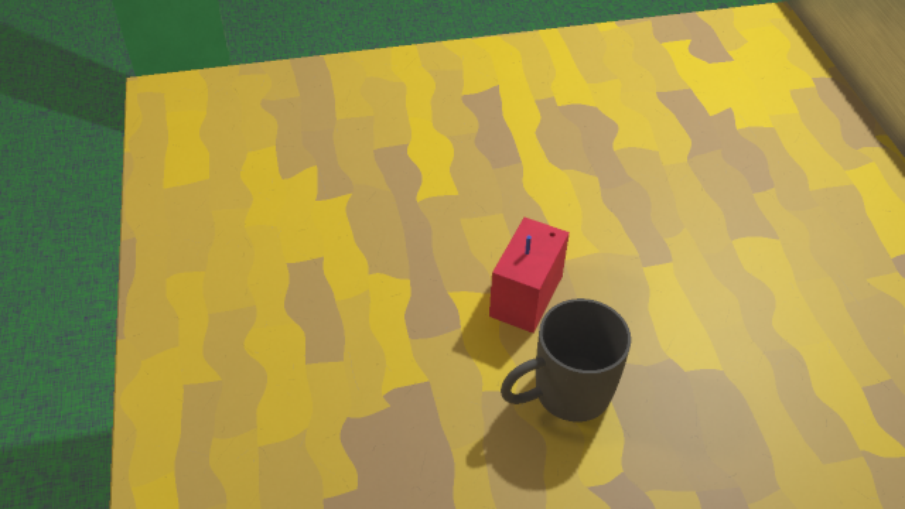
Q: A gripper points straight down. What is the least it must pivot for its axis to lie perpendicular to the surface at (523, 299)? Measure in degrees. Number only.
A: 90
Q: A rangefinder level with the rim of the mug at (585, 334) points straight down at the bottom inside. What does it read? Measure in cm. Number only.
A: 8.6
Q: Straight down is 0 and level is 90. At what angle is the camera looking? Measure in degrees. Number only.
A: 41
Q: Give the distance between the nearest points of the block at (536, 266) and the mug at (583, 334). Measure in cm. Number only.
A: 3.4
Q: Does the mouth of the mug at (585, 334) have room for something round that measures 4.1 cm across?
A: Yep
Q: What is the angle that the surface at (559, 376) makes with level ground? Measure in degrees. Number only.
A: 89
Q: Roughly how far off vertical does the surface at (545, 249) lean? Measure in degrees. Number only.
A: 90
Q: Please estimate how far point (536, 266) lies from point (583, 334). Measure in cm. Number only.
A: 8.1
